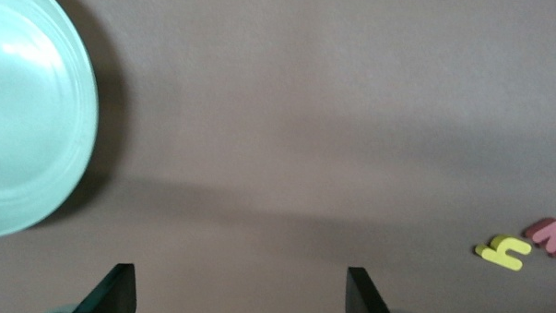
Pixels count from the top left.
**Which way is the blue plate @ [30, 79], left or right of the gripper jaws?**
Left

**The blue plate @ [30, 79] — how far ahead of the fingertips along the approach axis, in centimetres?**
About 10.3 centimetres

